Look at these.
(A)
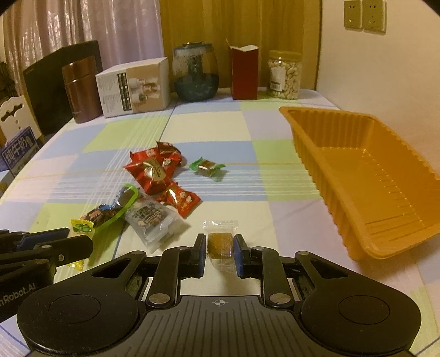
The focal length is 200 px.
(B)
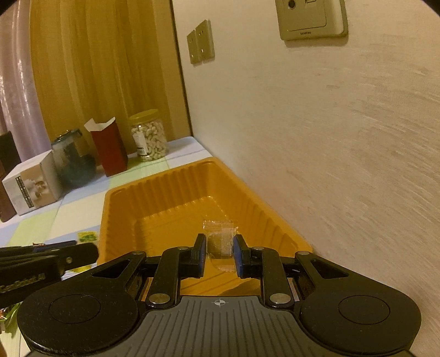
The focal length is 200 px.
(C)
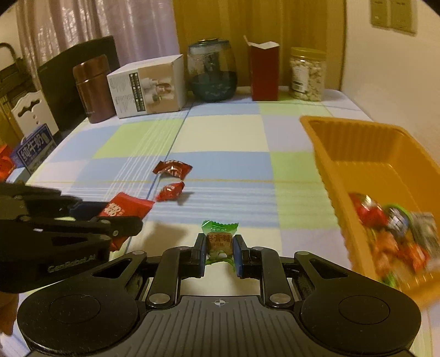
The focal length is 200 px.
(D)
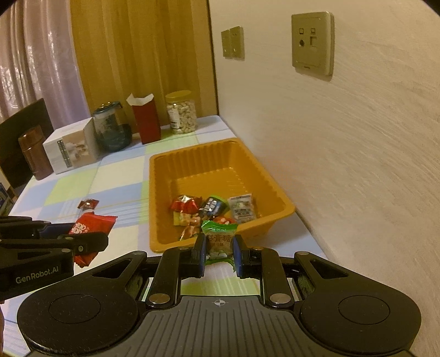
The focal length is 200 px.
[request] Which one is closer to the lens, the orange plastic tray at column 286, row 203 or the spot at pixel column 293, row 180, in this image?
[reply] orange plastic tray at column 286, row 203
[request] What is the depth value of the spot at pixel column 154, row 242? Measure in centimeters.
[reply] 26.7
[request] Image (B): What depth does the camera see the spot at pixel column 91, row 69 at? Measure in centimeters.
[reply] 47.6
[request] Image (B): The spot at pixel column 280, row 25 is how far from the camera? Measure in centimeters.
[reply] 15.4
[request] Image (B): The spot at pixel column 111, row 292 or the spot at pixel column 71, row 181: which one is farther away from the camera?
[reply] spot at pixel column 71, row 181
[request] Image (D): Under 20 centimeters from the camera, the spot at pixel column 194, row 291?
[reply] no
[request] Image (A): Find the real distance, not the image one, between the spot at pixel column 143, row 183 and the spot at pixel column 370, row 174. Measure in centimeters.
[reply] 34.3
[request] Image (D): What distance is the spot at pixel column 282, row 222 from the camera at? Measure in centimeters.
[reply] 35.2
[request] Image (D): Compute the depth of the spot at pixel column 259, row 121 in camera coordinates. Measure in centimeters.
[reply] 44.8
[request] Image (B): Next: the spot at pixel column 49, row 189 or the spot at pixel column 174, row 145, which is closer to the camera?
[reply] spot at pixel column 49, row 189
